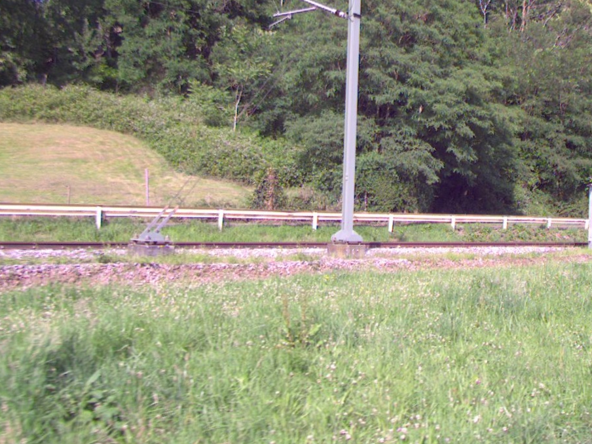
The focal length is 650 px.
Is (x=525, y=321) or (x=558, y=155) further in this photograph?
(x=558, y=155)

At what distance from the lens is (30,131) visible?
126 feet

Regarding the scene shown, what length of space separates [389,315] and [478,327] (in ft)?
3.64

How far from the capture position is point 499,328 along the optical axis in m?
7.20

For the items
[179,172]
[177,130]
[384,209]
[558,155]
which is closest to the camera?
[384,209]

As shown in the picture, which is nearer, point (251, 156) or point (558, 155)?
point (251, 156)

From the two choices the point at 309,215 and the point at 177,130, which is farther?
the point at 177,130

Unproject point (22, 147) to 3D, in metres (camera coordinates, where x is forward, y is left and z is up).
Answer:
(35.00, 13.91, 3.66)

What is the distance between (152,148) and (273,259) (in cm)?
2594

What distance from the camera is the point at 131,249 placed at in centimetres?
1267

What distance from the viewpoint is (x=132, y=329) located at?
239 inches

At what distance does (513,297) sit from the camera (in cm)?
843

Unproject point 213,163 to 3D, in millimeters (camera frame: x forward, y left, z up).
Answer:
(34474, 4189, 2930)

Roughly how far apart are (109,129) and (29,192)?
15.0 meters

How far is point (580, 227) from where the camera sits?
36.1 metres

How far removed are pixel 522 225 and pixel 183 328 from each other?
29.3 metres

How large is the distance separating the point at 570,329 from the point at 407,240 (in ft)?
50.9

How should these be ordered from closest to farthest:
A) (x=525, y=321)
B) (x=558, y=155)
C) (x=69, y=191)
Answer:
(x=525, y=321) → (x=69, y=191) → (x=558, y=155)

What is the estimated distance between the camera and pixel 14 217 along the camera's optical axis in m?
19.2

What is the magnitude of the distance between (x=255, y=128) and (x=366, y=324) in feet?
116

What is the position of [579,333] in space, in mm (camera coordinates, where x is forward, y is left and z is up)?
(7257, -3291, -1246)

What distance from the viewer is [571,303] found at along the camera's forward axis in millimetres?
8787

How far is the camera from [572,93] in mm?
41057
